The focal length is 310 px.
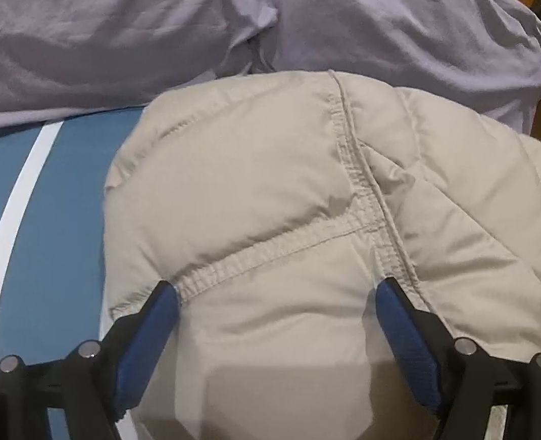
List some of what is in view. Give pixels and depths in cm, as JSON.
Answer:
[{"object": "lilac pillows", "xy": [77, 3], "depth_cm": 21.2}, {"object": "beige puffer jacket", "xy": [345, 201], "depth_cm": 12.0}]

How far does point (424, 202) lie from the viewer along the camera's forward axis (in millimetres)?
114

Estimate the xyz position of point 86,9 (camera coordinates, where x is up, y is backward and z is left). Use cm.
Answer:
(21.1, -22.0, 19.0)

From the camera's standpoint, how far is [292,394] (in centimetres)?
9.7

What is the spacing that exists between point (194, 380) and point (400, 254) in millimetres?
92

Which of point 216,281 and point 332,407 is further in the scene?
point 216,281

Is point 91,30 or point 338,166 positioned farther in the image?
point 91,30

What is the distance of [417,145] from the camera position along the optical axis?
125 millimetres

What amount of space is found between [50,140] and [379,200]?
34.9cm

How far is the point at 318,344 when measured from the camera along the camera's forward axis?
0.341 feet

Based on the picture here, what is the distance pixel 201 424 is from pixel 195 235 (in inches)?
2.93

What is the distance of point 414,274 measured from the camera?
11.0 centimetres

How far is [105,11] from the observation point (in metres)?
0.229

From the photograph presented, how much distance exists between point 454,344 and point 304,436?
0.060 metres

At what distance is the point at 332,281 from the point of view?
111 millimetres

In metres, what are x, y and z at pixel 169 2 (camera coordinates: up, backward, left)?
(0.227, -0.256, 0.109)

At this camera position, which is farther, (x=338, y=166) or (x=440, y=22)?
(x=440, y=22)

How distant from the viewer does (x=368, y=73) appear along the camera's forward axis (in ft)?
1.079
